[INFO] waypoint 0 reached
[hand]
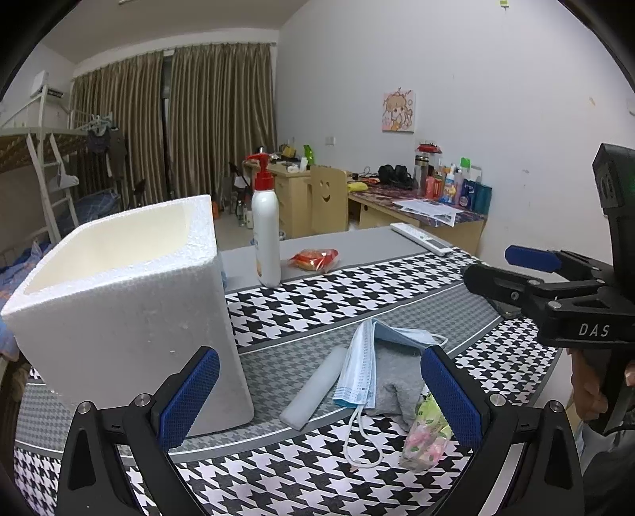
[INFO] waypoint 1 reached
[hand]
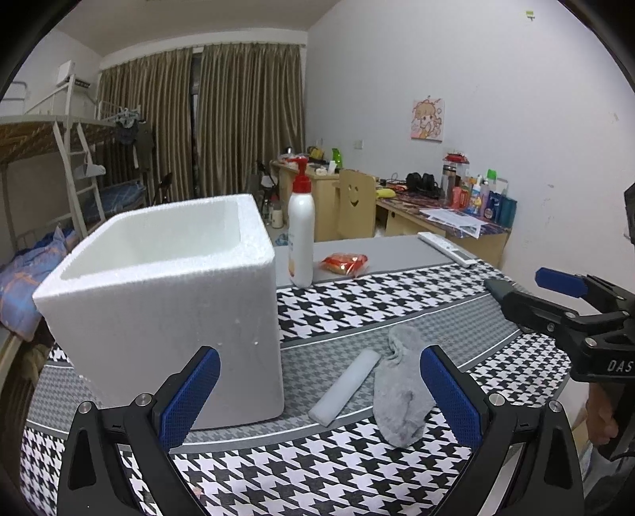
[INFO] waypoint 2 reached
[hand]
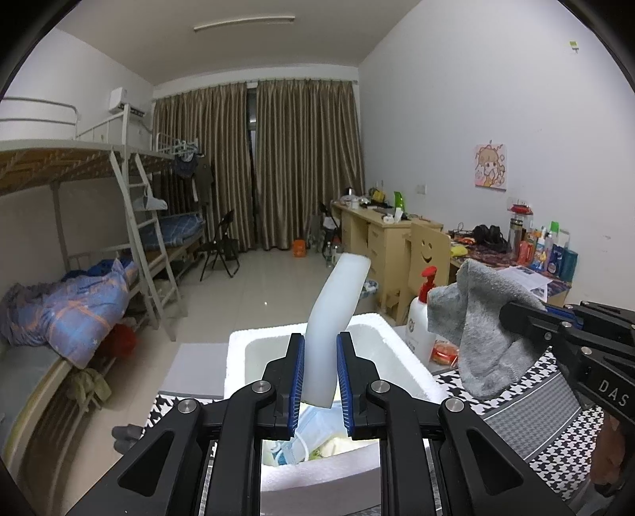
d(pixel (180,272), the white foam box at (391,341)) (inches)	114
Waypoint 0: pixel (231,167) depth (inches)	108
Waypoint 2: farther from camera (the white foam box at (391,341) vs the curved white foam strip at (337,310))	white foam box
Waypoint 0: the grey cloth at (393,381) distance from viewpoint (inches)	7
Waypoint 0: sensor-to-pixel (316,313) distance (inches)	12
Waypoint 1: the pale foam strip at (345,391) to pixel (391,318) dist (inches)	6
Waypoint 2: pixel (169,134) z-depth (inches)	107
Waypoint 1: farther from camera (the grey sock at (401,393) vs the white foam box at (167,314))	grey sock
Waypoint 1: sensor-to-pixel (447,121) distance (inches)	43
